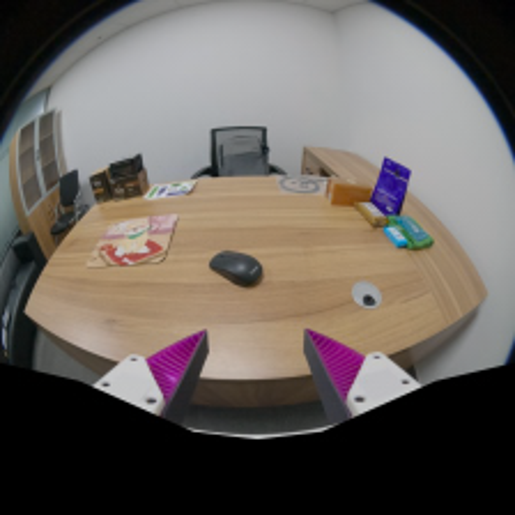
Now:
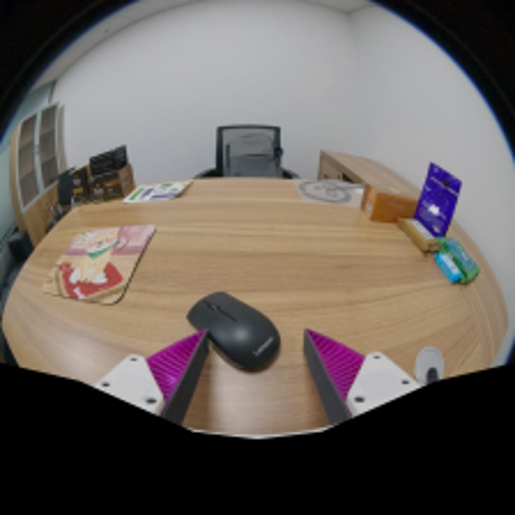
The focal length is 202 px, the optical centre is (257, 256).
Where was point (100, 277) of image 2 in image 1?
[143, 248]
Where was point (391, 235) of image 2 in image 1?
[347, 214]
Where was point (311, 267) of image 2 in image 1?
[282, 234]
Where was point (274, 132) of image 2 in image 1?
[261, 132]
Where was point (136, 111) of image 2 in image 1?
[134, 115]
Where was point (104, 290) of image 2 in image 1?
[150, 256]
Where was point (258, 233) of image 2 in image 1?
[249, 216]
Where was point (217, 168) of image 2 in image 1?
[212, 166]
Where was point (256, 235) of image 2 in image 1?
[248, 217]
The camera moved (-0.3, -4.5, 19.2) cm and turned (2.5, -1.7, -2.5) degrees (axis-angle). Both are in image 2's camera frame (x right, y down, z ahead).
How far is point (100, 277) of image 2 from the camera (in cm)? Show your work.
Match in image 1: (143, 248)
Lens distortion: too large to triangulate
Depth by eye ≈ 25.7 cm
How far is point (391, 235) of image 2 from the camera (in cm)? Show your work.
Match in image 1: (347, 214)
Lens distortion: too large to triangulate
Depth by eye ≈ 38.0 cm
